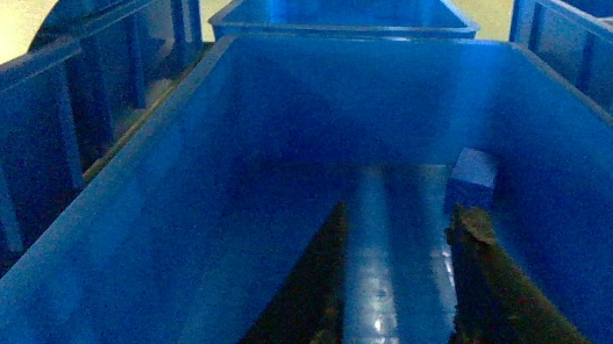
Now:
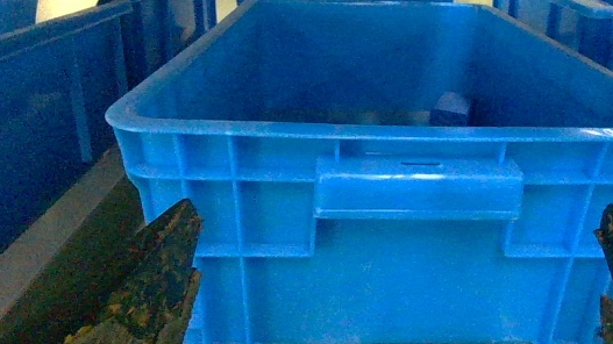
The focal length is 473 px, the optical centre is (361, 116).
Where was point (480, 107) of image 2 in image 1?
[508, 174]
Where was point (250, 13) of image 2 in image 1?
[230, 53]
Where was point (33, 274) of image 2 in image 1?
out of view
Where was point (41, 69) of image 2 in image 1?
out of view
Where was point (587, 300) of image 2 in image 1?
out of view
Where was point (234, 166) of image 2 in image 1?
out of view
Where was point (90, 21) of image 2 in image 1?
[15, 76]
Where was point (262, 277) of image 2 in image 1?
out of view
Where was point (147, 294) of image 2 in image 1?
on the gripper
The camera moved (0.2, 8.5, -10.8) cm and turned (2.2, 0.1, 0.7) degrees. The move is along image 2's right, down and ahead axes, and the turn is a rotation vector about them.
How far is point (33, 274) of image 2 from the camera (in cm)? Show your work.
In image 1: out of view, so can't triangulate
Depth ≈ 33.4 cm
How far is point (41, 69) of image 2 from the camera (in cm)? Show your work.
In image 1: out of view, so can't triangulate
Depth ≈ 41.5 cm
